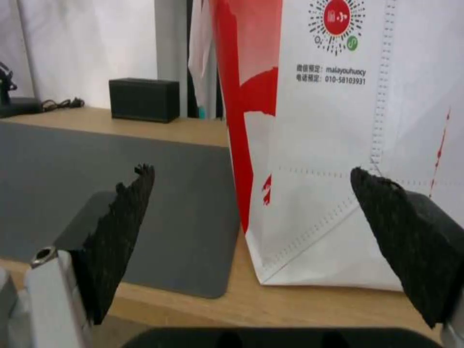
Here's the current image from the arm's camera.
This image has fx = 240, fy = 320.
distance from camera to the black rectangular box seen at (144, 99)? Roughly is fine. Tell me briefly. I'd estimate 77 cm.
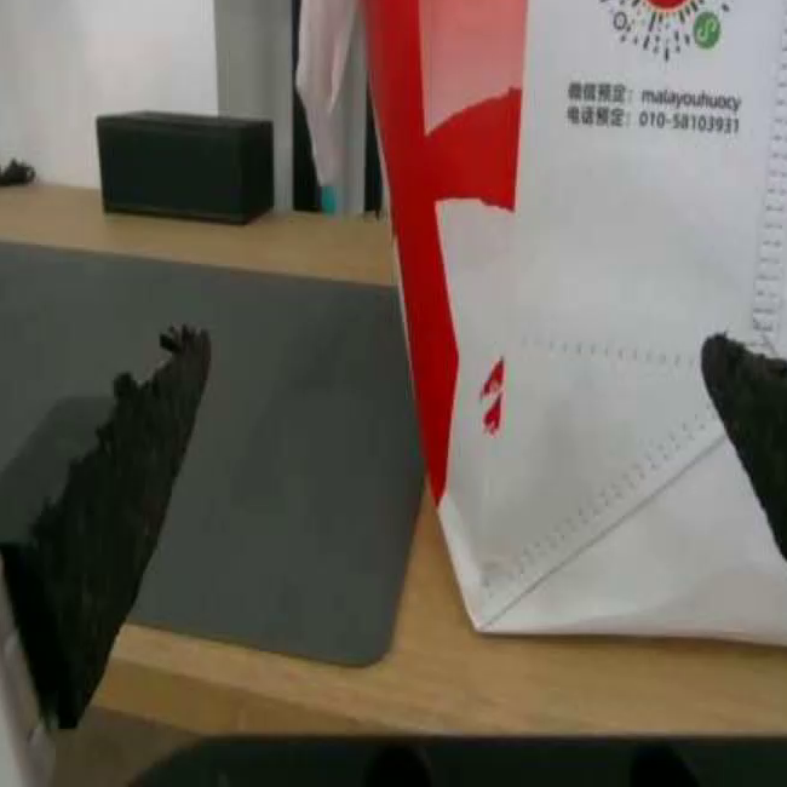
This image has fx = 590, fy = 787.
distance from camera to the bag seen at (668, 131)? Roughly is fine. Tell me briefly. I'd estimate 20 cm.
